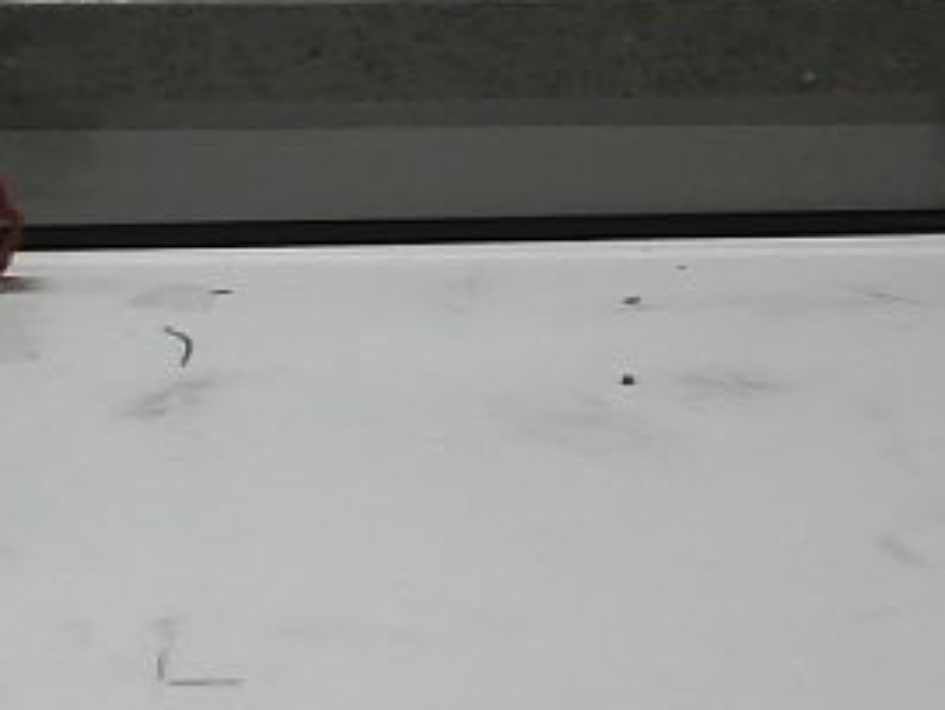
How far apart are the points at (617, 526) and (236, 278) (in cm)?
22.6
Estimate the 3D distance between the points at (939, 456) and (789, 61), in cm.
18.6
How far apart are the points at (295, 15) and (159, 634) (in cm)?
27.8
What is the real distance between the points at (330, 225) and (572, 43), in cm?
12.0
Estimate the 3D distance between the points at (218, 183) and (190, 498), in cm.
20.7
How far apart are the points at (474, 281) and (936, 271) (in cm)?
16.8
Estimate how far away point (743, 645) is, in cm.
41.5
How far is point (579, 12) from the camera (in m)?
0.621
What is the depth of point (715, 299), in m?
0.612
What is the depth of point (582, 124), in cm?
65.4
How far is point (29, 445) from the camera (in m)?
0.513
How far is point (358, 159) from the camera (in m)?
0.658
